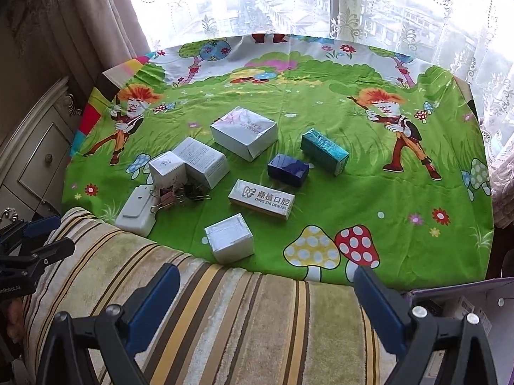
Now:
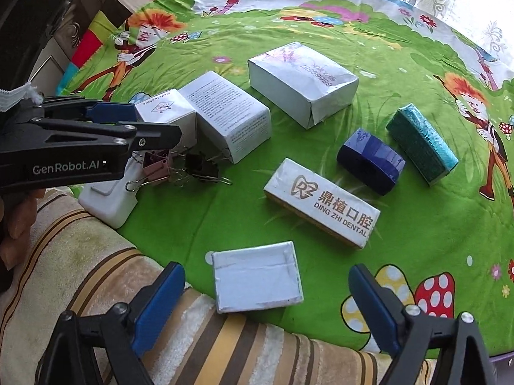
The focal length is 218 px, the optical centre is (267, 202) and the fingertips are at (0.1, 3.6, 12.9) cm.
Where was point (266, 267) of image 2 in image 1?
[231, 226]
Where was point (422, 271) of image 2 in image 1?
[337, 226]
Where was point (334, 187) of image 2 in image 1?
[265, 188]
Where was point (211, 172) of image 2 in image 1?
[199, 194]
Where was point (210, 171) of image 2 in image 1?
[198, 193]
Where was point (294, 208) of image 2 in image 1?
[244, 203]
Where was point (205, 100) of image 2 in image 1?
[189, 156]
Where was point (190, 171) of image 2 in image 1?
[187, 195]
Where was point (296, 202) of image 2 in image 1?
[245, 199]
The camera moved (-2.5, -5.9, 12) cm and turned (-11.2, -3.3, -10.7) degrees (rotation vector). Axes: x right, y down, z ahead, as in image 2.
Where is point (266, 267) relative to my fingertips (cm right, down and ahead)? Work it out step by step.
In image 1: (231, 226)
Lens distortion: small
Corrected for the turn = (231, 226) rotated by (11.2, 3.3, 10.7) degrees = (244, 178)
Shift in y = 178 - 267 = -89 px
Pixels from centre = 178 - 202 = -24 px
Depth = (focal length · move down - pixels from centre · move ahead) / shift = (218 · (-5.9) - (-24) · 12) / (-89) = (-1286.2 - (-288)) / (-89) = -998.2 / (-89) = 11.2 cm
Right of the camera = (x - centre x) · depth / focal length = (266 - 267) · 11.2 / 218 = -0.1 cm
Down from the camera = (y - centre y) · depth / focal length = (267 - 202) · 11.2 / 218 = 3.3 cm
From the fingertips = (right, down, depth) - fingertips = (-0.1, 3.3, 11.2) - (0.1, 3.6, 12.9) = (-0.2, -0.3, -1.7) cm
Between the fingers? yes
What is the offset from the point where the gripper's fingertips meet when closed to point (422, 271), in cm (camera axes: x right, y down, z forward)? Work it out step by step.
In image 1: (337, 226)
Lens distortion: too large to triangulate
Depth ≈ 13.3 cm
Right of the camera ≈ 12.2 cm
Down from the camera ≈ 5.5 cm
From the fingertips = (right, down, depth) - fingertips = (12.2, 5.5, 13.3) - (0.1, 3.6, 12.9) = (12.1, 1.9, 0.4) cm
Between the fingers? no
